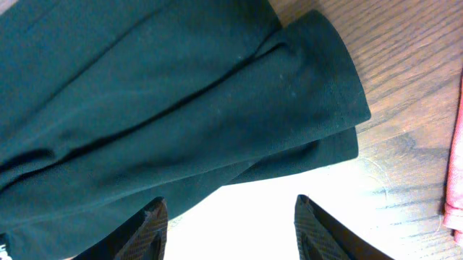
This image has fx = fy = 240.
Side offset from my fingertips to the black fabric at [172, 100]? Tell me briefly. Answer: Relative to the jaws, the side-to-side position of the black fabric at [172, 100] is 5.1cm left.
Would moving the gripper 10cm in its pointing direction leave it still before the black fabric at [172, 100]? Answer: Yes.
